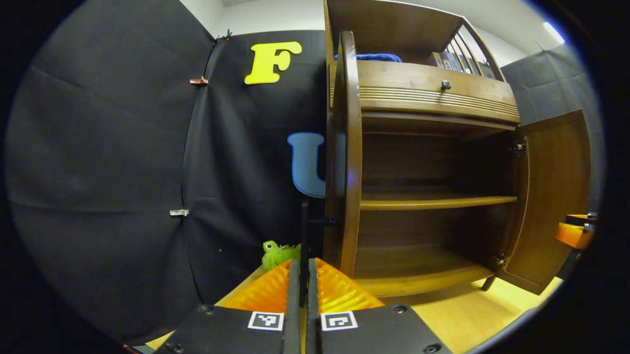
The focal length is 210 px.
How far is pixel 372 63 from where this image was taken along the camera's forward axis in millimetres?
418

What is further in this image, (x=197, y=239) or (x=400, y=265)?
(x=197, y=239)

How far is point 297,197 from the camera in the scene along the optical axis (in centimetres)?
91.8

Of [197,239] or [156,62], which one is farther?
[197,239]

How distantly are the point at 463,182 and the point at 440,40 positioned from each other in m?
0.75

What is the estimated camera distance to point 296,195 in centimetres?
91.7

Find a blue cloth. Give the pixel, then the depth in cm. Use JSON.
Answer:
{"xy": [372, 57], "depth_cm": 45.2}

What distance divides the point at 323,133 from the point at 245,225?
624 mm

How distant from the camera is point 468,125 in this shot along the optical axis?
0.41m

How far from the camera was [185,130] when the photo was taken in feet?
2.54

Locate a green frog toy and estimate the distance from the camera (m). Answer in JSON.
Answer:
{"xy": [278, 252], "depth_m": 0.543}

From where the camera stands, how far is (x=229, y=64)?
0.88m

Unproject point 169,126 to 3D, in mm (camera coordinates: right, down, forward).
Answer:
(-616, -235, 671)

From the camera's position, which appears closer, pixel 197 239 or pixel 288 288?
pixel 288 288

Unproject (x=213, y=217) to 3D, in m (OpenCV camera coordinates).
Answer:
(-0.481, 0.229, 0.866)

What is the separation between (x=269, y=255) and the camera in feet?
1.77

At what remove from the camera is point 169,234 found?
0.68 metres

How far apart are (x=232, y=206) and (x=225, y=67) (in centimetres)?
86.1

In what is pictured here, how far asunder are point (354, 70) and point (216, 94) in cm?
98.0
